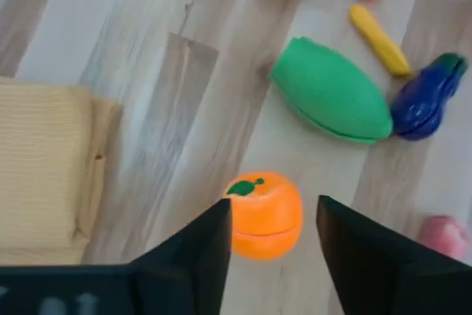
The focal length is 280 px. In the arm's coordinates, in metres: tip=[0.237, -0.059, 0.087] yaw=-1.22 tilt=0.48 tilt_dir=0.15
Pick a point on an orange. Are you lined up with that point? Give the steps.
Orange: at (264, 214)
Where the gripper would land: (255, 204)
Offset right in the image ≈ 0.005 m
Offset up in the image ≈ -0.005 m
Image right, in the arm's axes = (cos(yaw), sin(yaw)) = (cos(-1.22), sin(-1.22)) = (0.344, -0.939)
Image up, in the arm's axes = (-sin(yaw), cos(yaw)) = (0.939, 0.344)
Move = offset right × image right + offset up × image up = 0.005 × (0.344, -0.939) + (-0.005) × (0.939, 0.344) = (-0.003, -0.006) m
Goal = tip + move = (0.237, -0.059) + (-0.003, -0.006) = (0.234, -0.065) m
Length of the move = √((-0.003)² + (-0.006)²) = 0.007 m
Lined up (within 0.02 m)? 0.007 < 0.02, so yes
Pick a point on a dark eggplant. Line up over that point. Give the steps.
Dark eggplant: at (426, 85)
Where the gripper would land: (255, 204)
Offset right in the image ≈ 0.121 m
Offset up in the image ≈ 0.080 m
Image right, in the arm's axes = (cos(yaw), sin(yaw)) = (cos(-1.22), sin(-1.22)) = (0.344, -0.939)
Image up, in the arm's axes = (-sin(yaw), cos(yaw)) = (0.939, 0.344)
Move = offset right × image right + offset up × image up = 0.121 × (0.344, -0.939) + 0.080 × (0.939, 0.344) = (0.117, -0.086) m
Goal = tip + move = (0.237, -0.059) + (0.117, -0.086) = (0.354, -0.145) m
Length of the move = √(0.117² + (-0.086)²) = 0.145 m
Lined up before moving (within 0.02 m)? 0.145 ≥ 0.02, so no
